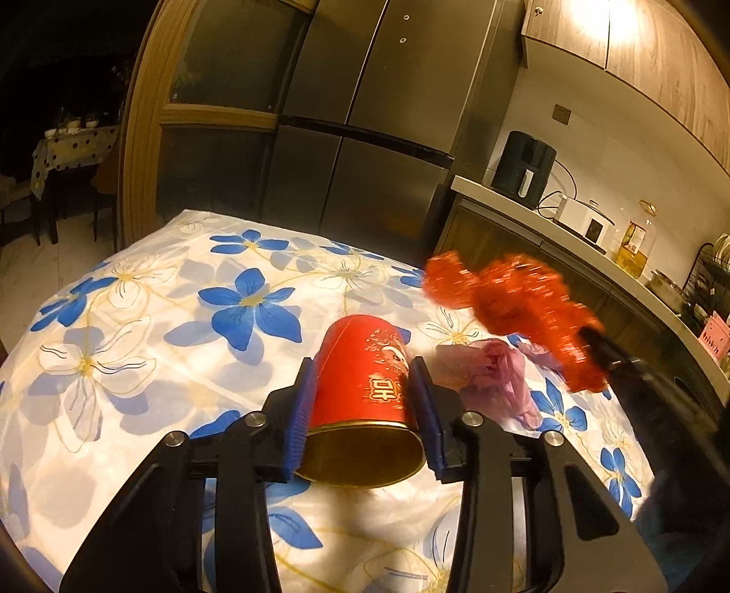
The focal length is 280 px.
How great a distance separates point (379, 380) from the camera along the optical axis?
10.9cm

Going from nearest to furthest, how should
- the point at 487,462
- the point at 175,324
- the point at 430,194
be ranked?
the point at 487,462 → the point at 175,324 → the point at 430,194

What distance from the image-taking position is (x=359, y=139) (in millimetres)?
799

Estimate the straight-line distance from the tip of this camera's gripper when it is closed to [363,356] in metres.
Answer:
0.012

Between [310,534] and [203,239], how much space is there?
0.331 m

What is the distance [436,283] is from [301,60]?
1.122m

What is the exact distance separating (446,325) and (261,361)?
205 millimetres

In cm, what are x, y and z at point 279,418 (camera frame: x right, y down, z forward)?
(-2.5, 3.7, 7.8)

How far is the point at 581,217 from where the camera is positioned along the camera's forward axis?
0.800m

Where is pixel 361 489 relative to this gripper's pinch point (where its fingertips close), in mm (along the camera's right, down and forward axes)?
(-1, 72, 1)

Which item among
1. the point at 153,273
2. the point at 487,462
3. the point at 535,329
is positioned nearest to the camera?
the point at 487,462

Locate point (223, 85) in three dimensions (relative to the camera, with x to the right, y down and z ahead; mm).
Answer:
(-522, -793, 731)

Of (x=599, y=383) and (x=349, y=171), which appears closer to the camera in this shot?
(x=599, y=383)

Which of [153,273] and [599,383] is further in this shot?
[153,273]

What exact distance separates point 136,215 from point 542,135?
1.729 metres

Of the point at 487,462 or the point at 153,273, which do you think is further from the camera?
the point at 153,273

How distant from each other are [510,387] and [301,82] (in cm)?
114.1

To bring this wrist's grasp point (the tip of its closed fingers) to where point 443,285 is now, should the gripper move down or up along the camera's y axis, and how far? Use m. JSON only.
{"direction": "up", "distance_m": 0.044}

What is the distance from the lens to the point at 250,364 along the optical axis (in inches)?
7.15

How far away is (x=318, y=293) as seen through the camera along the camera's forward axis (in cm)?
28.7

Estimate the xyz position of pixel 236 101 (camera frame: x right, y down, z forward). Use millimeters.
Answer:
(-499, -773, 827)

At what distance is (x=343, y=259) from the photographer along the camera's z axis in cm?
37.8

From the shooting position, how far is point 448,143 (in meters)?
0.669

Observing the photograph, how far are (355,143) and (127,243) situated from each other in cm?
85.0

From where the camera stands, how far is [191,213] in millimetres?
393

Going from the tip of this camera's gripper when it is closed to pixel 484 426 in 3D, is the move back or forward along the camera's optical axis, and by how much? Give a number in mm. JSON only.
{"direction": "back", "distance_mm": 60}

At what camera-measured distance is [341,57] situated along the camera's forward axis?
70.7 cm
